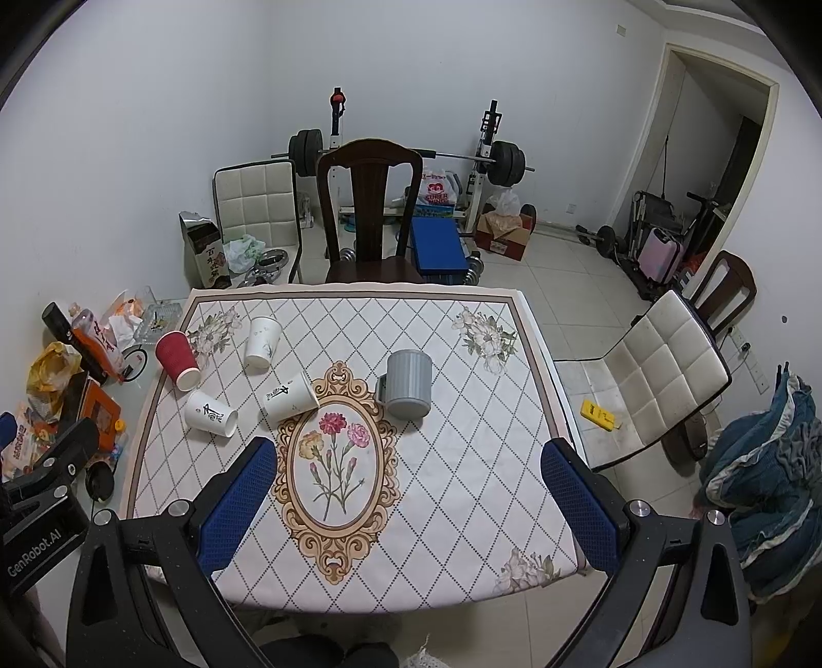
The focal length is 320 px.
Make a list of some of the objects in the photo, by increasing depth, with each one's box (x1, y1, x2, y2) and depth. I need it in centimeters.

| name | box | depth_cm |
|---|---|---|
| white paper cup | [184, 390, 238, 437] | 44.8 |
| white paper cup | [263, 372, 320, 422] | 49.3 |
| red paper cup | [155, 331, 201, 392] | 50.3 |
| gray mug | [375, 349, 433, 420] | 50.5 |
| white paper cup | [244, 317, 283, 369] | 56.9 |
| glass ashtray | [134, 302, 182, 344] | 62.2 |
| white cushioned chair | [556, 290, 732, 471] | 76.9 |
| yellow object | [580, 399, 615, 432] | 89.6 |
| cardboard box | [179, 211, 231, 289] | 98.5 |
| dark wooden chair | [316, 139, 423, 283] | 104.9 |
| white cushioned chair | [213, 160, 302, 283] | 117.7 |
| barbell | [271, 129, 535, 187] | 165.2 |
| pink suitcase | [639, 228, 685, 285] | 185.7 |
| cardboard box | [475, 214, 533, 261] | 206.0 |

